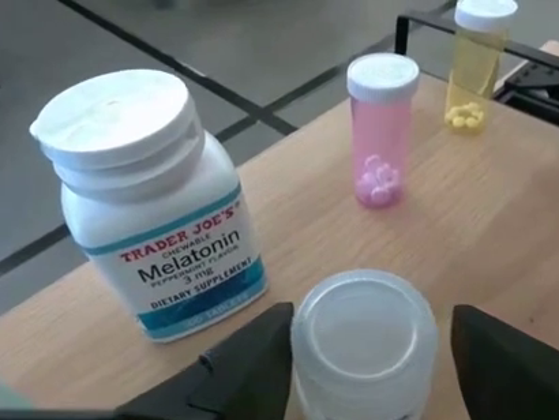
Query: With one ping from a sonar on the camera, would it pick up the echo off the yellow vial at (480, 60) before the one off the white cap at (363, 348)?
[a] yes
[b] no
Result: [b] no
Query: Would a block dropped immediately to the image-right of the yellow vial at (480, 60) crowd the space between the yellow vial at (480, 60) and the white cap at (363, 348)?
[a] yes
[b] no
Result: [b] no
Query: Suppose the yellow vial at (480, 60) stays put and the white cap at (363, 348) is blown away from it. Would the white cap at (363, 348) drift to the right in the photo?
[a] no
[b] yes
Result: [a] no
